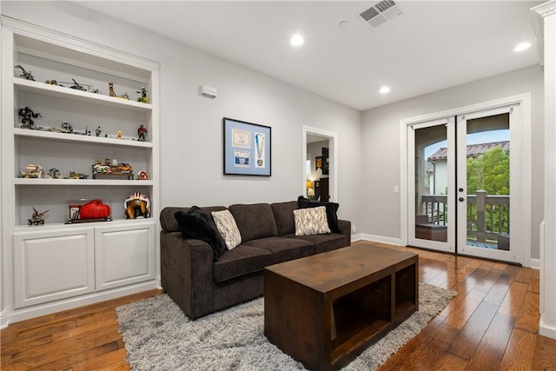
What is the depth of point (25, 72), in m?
2.188
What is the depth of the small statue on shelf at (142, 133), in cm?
279.9
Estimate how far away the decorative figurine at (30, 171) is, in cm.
219.1
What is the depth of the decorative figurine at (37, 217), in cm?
224.6
